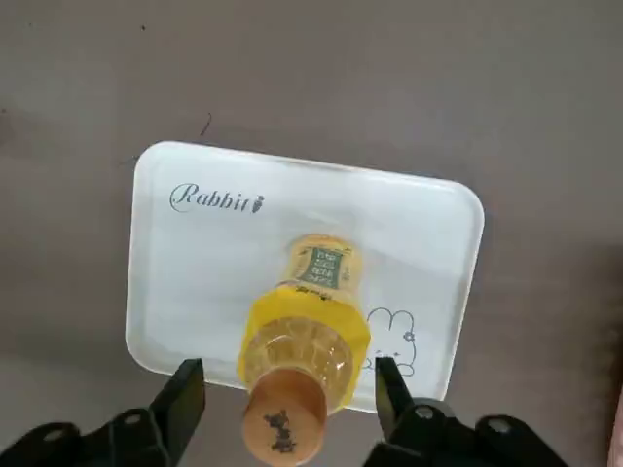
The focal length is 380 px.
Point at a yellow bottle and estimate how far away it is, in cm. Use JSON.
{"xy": [306, 341], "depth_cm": 16.0}
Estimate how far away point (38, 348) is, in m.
0.39
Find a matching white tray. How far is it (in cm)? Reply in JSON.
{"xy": [219, 213], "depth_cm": 34.3}
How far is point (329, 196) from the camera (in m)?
0.33
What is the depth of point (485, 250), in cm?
32.7
